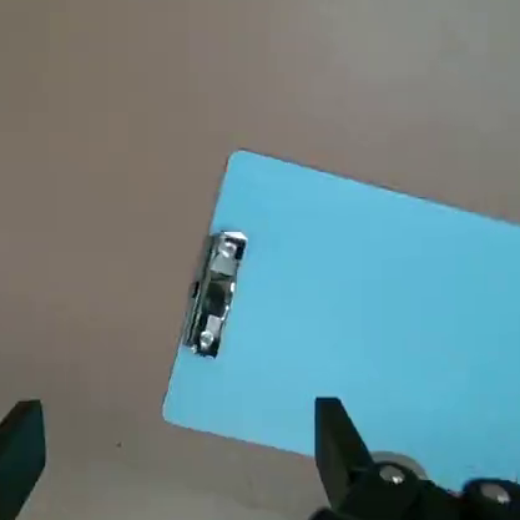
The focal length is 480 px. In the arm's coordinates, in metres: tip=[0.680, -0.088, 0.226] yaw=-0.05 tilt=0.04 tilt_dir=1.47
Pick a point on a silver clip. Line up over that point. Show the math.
Silver clip: pixel (212, 288)
Where the gripper would land: (199, 283)
Offset right in the picture: about 0.010 m
Offset up in the picture: about -0.004 m
Picture right, in the arm's axes = (cos(yaw), sin(yaw)) = (cos(-0.05), sin(-0.05)) = (0.999, -0.050)
Picture up, in the arm's axes = (-sin(yaw), cos(yaw)) = (0.050, 0.999)
Move = offset right * picture right + offset up * picture up = 0.010 * (0.999, -0.050) + (-0.004) * (0.050, 0.999) = (0.010, -0.004) m
New position = tip + move = (0.680, -0.088) + (0.010, -0.004) = (0.690, -0.092) m
Length of the move = sqrt(0.010^2 + (-0.004)^2) = 0.011 m
Lined up before the move (within 0.02 m)? 0.011 < 0.02, so yes
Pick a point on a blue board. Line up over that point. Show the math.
Blue board: pixel (428, 313)
Where the gripper would land: (199, 283)
Offset right in the picture: about 0.181 m
Offset up in the picture: about -0.027 m
Picture right, in the arm's axes = (cos(yaw), sin(yaw)) = (cos(-0.05), sin(-0.05)) = (0.999, -0.050)
Picture up, in the arm's axes = (-sin(yaw), cos(yaw)) = (0.050, 0.999)
Move = offset right * picture right + offset up * picture up = 0.181 * (0.999, -0.050) + (-0.027) * (0.050, 0.999) = (0.179, -0.036) m
New position = tip + move = (0.680, -0.088) + (0.179, -0.036) = (0.859, -0.124) m
Length of the move = sqrt(0.179^2 + (-0.036)^2) = 0.183 m
Lined up before the move (within 0.02 m)? 0.183 >= 0.02, so no
